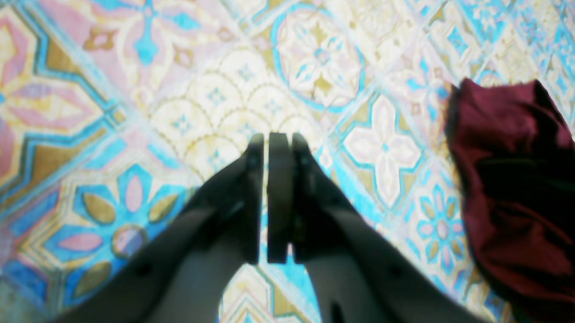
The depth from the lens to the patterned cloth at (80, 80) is 6 inches.
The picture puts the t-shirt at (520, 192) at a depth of 12 inches.
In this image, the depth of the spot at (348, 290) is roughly 3 inches.
